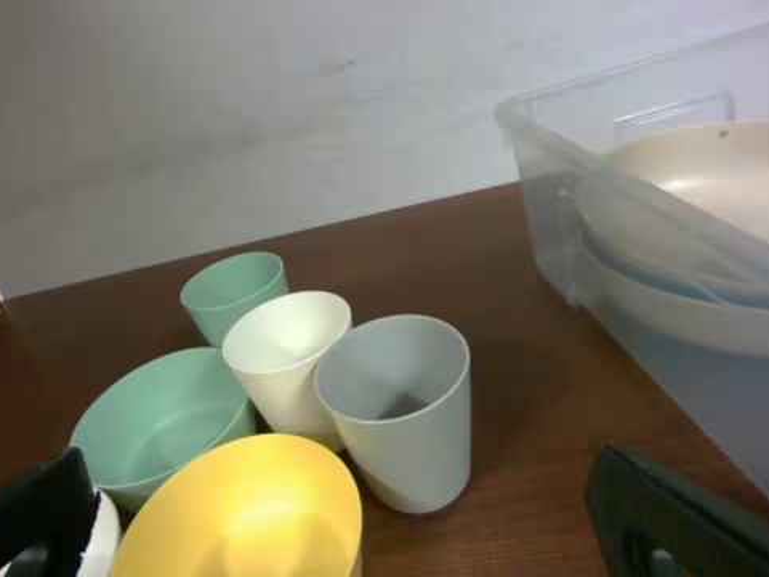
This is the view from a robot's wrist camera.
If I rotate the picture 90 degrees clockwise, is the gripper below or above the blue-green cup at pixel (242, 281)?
below

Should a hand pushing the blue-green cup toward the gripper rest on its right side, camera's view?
no

